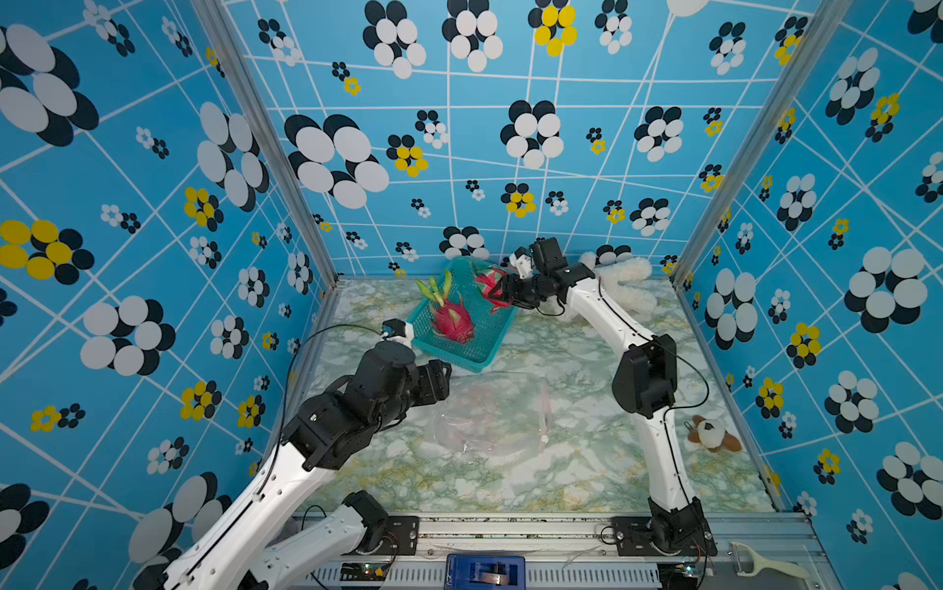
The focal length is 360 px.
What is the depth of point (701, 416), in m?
0.915
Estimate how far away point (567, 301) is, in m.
0.731
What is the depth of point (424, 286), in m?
1.035
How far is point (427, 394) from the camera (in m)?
0.582
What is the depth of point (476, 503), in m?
0.794
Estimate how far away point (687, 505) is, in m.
0.645
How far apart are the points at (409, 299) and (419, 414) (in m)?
0.404
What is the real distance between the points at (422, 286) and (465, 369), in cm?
26.6
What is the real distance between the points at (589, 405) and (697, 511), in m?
0.325
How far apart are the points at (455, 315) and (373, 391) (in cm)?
53.1
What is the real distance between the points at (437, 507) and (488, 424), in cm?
21.8
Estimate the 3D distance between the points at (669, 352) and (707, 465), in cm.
44.2
